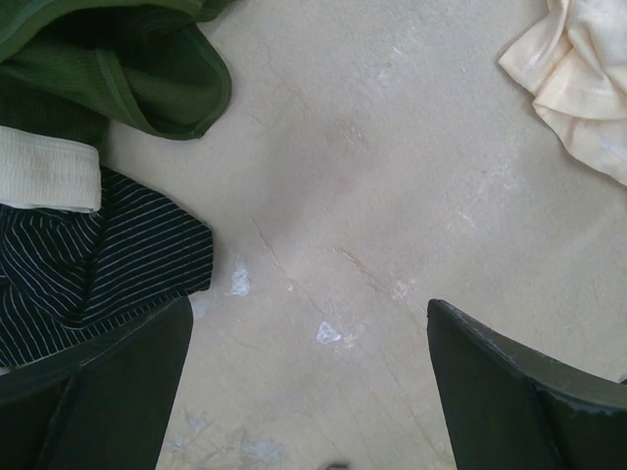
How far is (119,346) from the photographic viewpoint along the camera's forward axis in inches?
3.91

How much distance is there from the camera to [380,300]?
0.287m

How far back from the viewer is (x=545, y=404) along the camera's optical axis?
0.067 metres

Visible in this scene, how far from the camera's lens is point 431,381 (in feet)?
0.985

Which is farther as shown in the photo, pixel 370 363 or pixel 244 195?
pixel 370 363

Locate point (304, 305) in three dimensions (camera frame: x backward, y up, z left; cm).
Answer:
(-29.0, -4.8, 0.6)

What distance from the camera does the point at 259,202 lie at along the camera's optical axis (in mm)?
274

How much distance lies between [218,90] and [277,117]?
0.127ft

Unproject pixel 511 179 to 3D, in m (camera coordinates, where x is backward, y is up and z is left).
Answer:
(-0.263, 0.035, -0.126)

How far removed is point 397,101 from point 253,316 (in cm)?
17.0

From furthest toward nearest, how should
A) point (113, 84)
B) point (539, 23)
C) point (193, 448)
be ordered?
point (193, 448), point (539, 23), point (113, 84)

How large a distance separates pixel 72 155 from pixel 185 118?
2.44 inches

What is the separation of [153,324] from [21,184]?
0.476ft

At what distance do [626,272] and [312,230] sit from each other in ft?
0.699

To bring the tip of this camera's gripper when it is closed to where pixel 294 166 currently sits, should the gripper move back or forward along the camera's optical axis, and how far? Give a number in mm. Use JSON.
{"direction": "forward", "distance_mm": 119}

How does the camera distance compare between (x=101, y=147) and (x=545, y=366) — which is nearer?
(x=545, y=366)

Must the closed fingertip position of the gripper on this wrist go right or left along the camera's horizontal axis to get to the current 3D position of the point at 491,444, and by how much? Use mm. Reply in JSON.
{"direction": "right", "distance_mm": 40}

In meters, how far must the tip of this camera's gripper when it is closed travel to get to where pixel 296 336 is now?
0.155

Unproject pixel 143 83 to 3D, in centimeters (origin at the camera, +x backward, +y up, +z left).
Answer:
(-21.5, 7.6, 8.5)

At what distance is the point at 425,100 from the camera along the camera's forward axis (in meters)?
0.253

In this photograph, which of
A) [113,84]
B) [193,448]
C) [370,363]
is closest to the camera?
[113,84]

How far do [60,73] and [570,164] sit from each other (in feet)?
0.944

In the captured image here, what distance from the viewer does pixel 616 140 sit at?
24.7cm

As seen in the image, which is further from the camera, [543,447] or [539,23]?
[539,23]

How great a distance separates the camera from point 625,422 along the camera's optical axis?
0.160 ft

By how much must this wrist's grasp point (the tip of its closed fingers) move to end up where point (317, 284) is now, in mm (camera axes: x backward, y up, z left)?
(-138, -8, -5)

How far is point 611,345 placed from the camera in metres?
0.287
